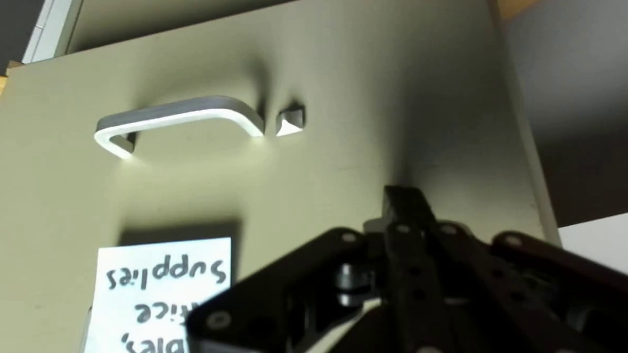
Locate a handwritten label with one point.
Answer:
[157,300]

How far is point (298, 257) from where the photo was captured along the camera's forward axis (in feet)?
0.366

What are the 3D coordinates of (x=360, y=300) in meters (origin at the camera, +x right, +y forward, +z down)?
(0.015, 0.125, 0.040)

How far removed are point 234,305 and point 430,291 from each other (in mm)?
46

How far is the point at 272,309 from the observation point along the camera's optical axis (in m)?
0.092

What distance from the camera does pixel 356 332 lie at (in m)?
0.086

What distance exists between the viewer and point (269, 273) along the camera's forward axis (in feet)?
0.343

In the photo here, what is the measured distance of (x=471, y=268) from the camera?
0.099 meters

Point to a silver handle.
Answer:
(181, 116)

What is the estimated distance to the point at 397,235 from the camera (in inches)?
4.81

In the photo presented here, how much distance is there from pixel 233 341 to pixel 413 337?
38 mm

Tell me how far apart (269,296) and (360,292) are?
1.57 inches

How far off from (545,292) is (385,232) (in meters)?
0.047

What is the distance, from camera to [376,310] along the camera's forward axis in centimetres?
9.4

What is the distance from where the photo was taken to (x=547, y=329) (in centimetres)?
7.4

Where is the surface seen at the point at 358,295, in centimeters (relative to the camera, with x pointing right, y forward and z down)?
(1.4, 12.4, 3.8)
